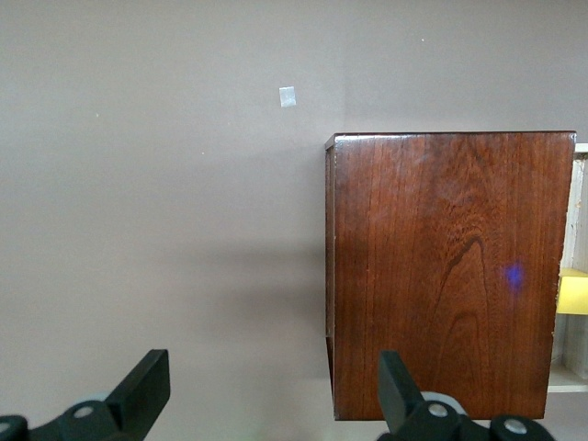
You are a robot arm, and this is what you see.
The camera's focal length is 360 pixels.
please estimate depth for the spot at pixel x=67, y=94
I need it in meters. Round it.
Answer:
Its depth is about 0.58 meters.
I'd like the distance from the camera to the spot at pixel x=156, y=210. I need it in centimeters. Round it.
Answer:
61 centimeters.
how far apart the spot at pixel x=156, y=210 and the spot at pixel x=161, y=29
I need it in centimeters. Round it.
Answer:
Estimated: 29 centimeters.
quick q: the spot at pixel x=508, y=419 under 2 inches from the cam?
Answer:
no
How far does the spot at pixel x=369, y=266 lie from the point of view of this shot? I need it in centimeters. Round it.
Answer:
Somewhere near 40 centimeters.
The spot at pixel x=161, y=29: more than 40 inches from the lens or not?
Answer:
no
